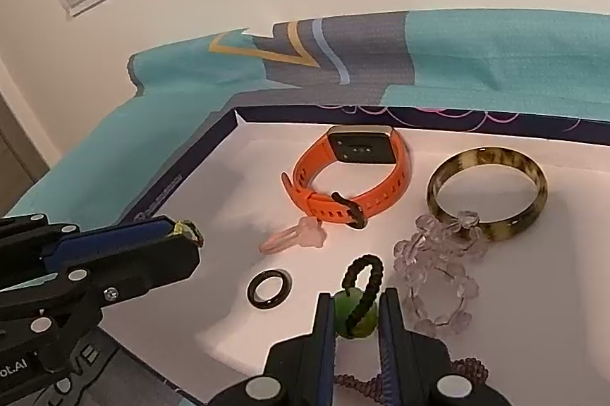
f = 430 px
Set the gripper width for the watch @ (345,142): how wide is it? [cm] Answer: 7cm
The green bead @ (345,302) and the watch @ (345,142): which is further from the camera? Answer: The watch
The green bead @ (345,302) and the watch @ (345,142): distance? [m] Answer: 0.15m
